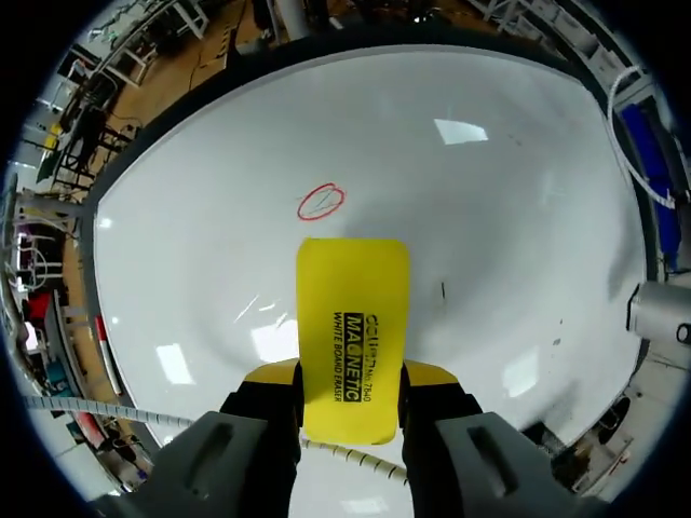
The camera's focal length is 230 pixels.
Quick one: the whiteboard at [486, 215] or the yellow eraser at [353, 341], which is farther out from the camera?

whiteboard

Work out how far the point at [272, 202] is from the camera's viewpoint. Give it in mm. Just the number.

157

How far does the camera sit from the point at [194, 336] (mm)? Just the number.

164

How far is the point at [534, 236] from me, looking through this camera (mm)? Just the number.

144

